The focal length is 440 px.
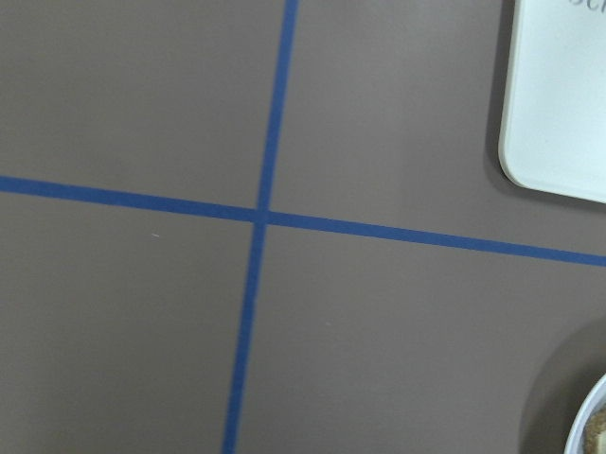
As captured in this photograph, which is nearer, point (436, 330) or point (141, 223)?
point (141, 223)

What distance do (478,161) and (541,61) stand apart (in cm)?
11.4

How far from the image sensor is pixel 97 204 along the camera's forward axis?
0.29 meters

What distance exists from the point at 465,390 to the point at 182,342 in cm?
24.2

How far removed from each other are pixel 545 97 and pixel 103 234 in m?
0.39

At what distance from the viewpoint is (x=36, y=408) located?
28.4 cm

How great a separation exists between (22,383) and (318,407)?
205 millimetres

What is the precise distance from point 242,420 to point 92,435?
3.99 inches

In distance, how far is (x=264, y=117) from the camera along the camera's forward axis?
0.32 meters

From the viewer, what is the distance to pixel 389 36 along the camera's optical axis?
1.156 ft

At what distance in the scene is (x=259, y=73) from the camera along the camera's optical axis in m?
0.32

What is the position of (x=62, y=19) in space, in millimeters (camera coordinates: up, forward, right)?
(137, 285, -157)

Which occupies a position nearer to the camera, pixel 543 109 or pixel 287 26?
pixel 287 26

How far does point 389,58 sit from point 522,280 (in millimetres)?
226

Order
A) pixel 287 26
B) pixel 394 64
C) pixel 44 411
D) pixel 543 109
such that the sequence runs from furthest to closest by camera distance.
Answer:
1. pixel 543 109
2. pixel 394 64
3. pixel 287 26
4. pixel 44 411

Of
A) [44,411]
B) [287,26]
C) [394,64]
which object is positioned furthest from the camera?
[394,64]

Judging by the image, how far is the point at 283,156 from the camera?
1.078 feet

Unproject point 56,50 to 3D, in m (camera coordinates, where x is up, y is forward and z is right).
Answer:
(0.116, 0.284, -0.160)

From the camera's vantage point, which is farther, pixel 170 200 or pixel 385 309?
pixel 385 309

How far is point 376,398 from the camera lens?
0.35 metres

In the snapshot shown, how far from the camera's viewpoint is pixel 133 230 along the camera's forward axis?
29.9 cm

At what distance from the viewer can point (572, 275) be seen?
16.17 inches

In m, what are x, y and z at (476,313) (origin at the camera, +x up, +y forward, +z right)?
(-0.073, 0.380, 0.149)
